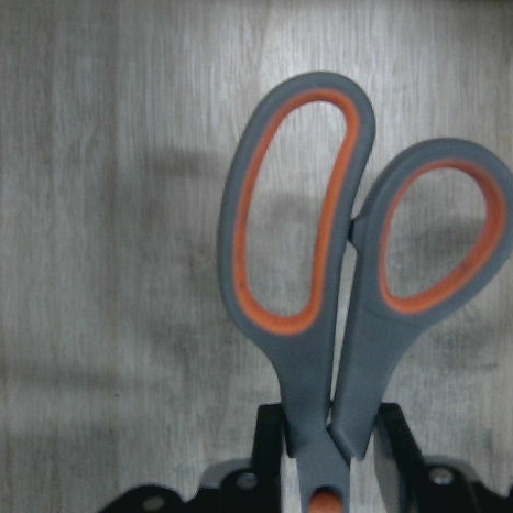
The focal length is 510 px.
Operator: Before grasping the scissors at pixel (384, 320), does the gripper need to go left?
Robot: no
